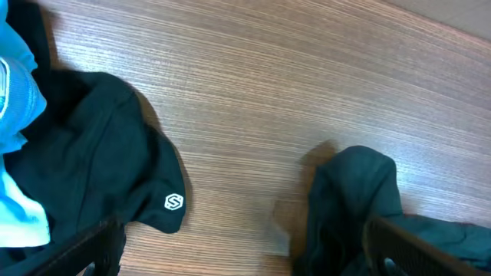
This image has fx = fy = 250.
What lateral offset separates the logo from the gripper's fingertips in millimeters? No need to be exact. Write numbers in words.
left seventy-two millimetres
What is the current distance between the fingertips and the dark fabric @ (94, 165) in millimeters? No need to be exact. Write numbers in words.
one hundred eighty-nine millimetres
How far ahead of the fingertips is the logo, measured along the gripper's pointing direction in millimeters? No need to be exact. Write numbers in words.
one hundred thirty millimetres
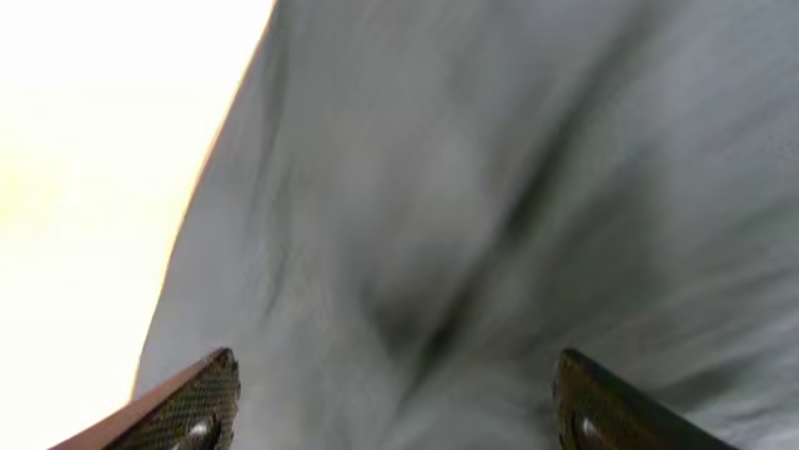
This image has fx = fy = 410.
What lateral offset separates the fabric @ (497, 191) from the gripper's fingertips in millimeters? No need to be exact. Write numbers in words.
right thirty-nine millimetres
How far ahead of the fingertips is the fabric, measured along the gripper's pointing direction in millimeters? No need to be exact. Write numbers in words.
seventy-seven millimetres
